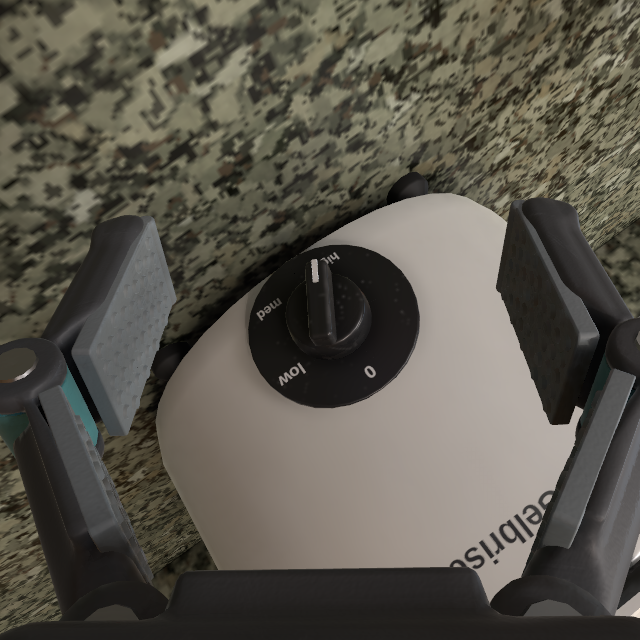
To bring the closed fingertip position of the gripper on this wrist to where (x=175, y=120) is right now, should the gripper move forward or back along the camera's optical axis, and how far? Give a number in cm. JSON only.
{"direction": "forward", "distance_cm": 5.6}

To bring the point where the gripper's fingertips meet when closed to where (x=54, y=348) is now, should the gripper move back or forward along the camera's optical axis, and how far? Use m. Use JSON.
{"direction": "back", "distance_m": 0.034}

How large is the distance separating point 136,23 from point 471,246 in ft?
0.54

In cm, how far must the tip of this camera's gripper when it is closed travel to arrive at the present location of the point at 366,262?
11.7

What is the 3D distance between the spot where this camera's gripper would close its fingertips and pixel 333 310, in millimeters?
91

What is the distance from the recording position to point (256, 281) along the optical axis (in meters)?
0.29

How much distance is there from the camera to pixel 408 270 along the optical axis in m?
0.25

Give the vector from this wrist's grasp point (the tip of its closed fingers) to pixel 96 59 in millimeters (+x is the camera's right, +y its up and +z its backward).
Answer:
(-64, 59, -27)

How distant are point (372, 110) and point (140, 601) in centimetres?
21.4

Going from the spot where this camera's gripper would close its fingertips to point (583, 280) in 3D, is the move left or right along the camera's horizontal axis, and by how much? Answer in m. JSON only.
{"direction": "right", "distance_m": 0.045}

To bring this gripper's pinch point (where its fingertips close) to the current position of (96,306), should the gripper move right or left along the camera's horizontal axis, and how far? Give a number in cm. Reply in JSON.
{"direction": "left", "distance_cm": 4.4}

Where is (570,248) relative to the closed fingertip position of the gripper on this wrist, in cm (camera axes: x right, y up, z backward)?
(4.5, 0.2, 2.1)

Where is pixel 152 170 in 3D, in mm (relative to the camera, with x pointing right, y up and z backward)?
(-57, 51, -202)

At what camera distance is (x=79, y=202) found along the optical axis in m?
0.20

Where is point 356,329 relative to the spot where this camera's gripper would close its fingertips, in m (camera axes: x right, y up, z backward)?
(0.011, -0.016, -0.091)

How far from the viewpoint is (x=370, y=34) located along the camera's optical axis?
0.694ft

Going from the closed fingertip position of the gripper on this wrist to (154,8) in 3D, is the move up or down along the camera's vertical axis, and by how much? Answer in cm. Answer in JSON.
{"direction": "up", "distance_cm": 7.2}

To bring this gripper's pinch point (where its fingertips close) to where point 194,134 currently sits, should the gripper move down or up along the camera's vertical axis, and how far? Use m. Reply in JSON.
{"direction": "up", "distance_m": 0.051}

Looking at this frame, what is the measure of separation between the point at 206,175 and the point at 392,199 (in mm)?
109

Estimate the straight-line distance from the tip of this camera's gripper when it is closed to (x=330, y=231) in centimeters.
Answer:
16.0
